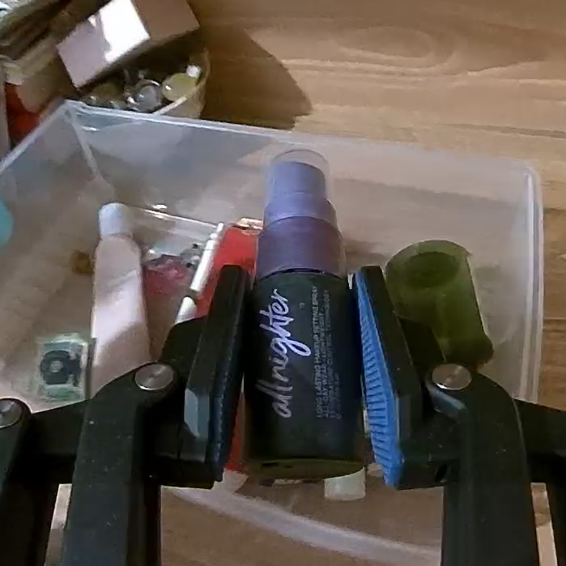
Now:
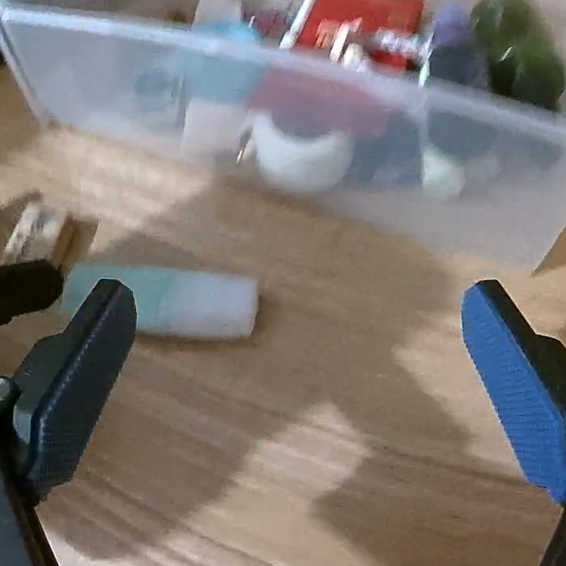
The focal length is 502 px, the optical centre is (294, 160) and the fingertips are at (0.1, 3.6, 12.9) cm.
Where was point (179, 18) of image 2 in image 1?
[81, 267]
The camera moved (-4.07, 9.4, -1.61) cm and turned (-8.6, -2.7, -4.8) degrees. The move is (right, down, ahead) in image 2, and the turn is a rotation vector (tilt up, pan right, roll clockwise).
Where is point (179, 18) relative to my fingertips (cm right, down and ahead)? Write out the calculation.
Same point in image 1: (81, 267)
Lens distortion: too large to triangulate
Estimated depth ≈ 29.9 cm
Right of the camera ≈ -7.2 cm
Down from the camera ≈ -8.9 cm
From the fingertips = (right, down, depth) - fingertips = (-7.2, -8.9, 29.9) - (0.1, 3.6, 12.9) = (-7.3, -12.5, 17.0) cm
Between the fingers? no
